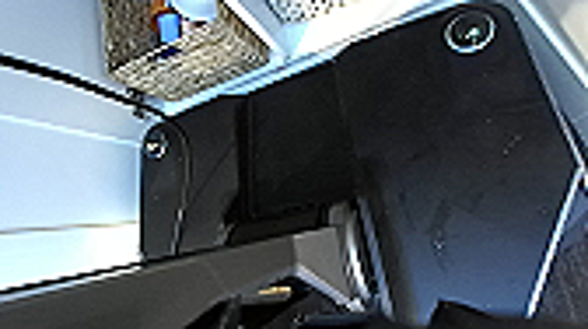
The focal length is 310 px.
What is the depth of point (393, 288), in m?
0.367
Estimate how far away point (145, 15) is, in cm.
81.6
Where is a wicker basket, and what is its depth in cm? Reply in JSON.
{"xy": [222, 50], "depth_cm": 64.9}
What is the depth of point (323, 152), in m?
0.483
